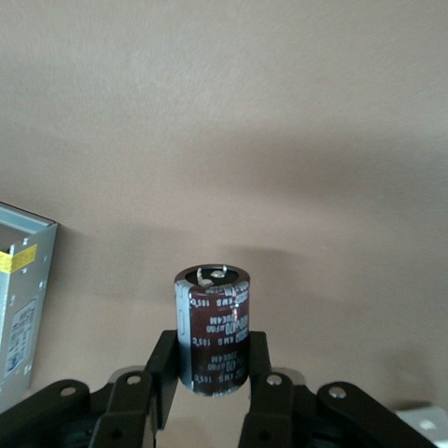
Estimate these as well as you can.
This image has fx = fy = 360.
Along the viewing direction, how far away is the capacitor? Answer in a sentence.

From the lens, the capacitor is about 135 millimetres away.

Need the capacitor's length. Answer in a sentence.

The longest visible dimension of the capacitor is 52 millimetres.

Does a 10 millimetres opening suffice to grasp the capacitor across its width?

nope

